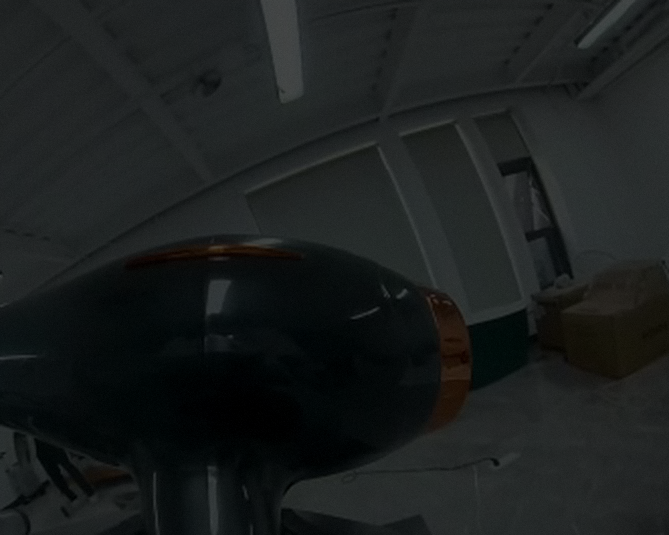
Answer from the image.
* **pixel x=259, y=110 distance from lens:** 2.68 m
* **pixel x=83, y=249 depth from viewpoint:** 2.78 m
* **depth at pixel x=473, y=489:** 1.32 m
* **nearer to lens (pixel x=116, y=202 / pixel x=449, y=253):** pixel x=116, y=202
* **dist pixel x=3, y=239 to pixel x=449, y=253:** 4.32 m
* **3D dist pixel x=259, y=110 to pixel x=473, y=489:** 3.11 m
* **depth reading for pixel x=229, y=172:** 3.03 m
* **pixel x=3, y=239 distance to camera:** 1.78 m
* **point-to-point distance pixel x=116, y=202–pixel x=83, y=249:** 0.75 m
